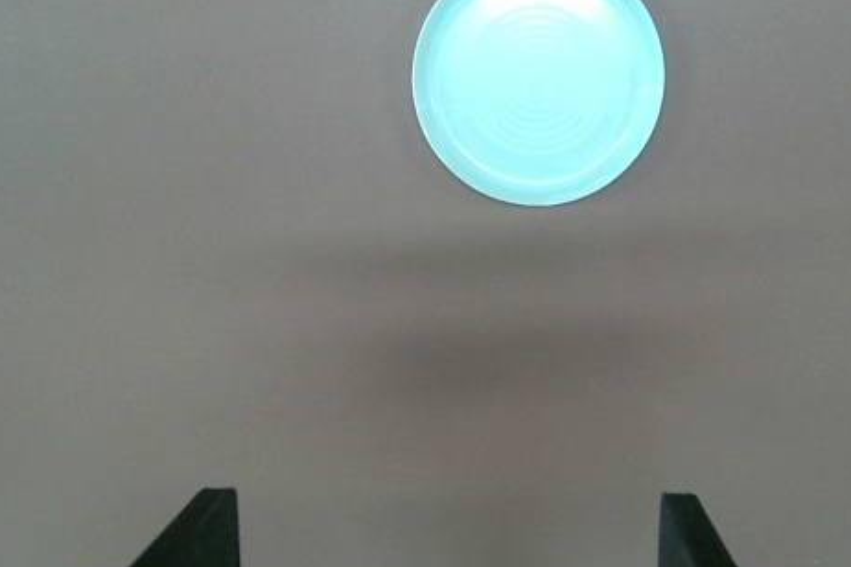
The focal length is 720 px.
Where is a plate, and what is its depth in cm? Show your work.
Location: (536, 63)
Endpoints: (413, 77), (664, 77)
Span in pixels = 664 − 413 = 251 px
Actual span ≈ 18.5 cm
Depth = focal length × actual span / span in pixels = 720 × 18.5 / 251 = 53.1 cm
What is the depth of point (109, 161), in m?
0.557
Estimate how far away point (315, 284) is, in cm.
57.6
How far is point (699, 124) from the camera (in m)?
0.536
